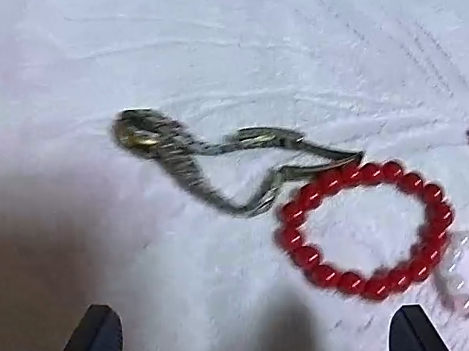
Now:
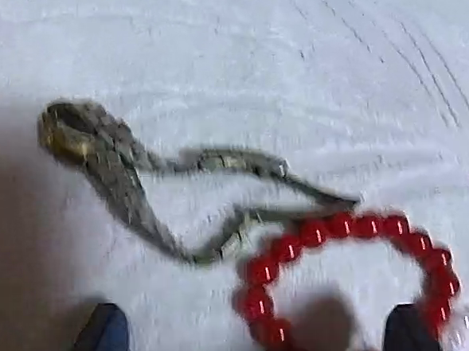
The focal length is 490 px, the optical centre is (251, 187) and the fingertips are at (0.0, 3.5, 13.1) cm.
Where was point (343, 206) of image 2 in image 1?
[351, 159]
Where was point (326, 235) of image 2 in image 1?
[341, 184]
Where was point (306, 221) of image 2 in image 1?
[324, 173]
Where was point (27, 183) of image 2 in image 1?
[108, 174]
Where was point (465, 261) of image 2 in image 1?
[460, 196]
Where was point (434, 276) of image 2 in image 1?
[432, 208]
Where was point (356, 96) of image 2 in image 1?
[360, 82]
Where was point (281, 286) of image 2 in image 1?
[309, 223]
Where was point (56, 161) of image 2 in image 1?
[131, 154]
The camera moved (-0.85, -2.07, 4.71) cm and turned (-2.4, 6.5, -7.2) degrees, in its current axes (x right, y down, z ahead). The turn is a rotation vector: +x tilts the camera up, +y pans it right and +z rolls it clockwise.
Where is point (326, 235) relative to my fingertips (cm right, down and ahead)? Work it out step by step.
In image 1: (341, 184)
Lens distortion: small
Without the rotation = (341, 184) rotated by (2.4, -6.5, 7.2) degrees = (286, 171)
Shift in y = 171 - 235 = -64 px
Pixels from centre = 171 - 187 = -16 px
Depth = (focal length × move down - pixels from centre × move ahead) / shift = (490 × (-2.07) - (-16) × 4.71) / (-64) = (-1014.3 - (-75.36)) / (-64) = -938.94 / (-64) = 14.7 cm
Right of the camera = (x - centre x) × depth / focal length = (326 - 251) × 14.7 / 490 = 2.2 cm
Down from the camera = (y - centre y) × depth / focal length = (235 - 187) × 14.7 / 490 = 1.4 cm
Offset = (right, down, depth) - fingertips = (2.2, 1.4, 14.7) - (0.0, 3.5, 13.1) = (2.2, -2.1, 1.6) cm
Would closing now pinch that exact spot? no
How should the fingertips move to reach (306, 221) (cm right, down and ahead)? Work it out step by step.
In image 1: (324, 173)
Lens distortion: small
Without the rotation = (324, 173) rotated by (2.4, -6.5, 7.2) degrees = (271, 158)
Shift in y = 158 - 221 = -63 px
Pixels from centre = 158 - 187 = -29 px
Depth = (focal length × move down - pixels from centre × move ahead) / shift = (490 × (-2.07) - (-29) × 4.71) / (-63) = (-1014.3 - (-136.59)) / (-63) = -877.71 / (-63) = 13.9 cm
Right of the camera = (x - centre x) × depth / focal length = (306 - 251) × 13.9 / 490 = 1.6 cm
Down from the camera = (y - centre y) × depth / focal length = (221 - 187) × 13.9 / 490 = 1.0 cm
Offset = (right, down, depth) - fingertips = (1.6, 1.0, 13.9) - (0.0, 3.5, 13.1) = (1.6, -2.5, 0.8) cm
Would closing now pinch that exact spot? no
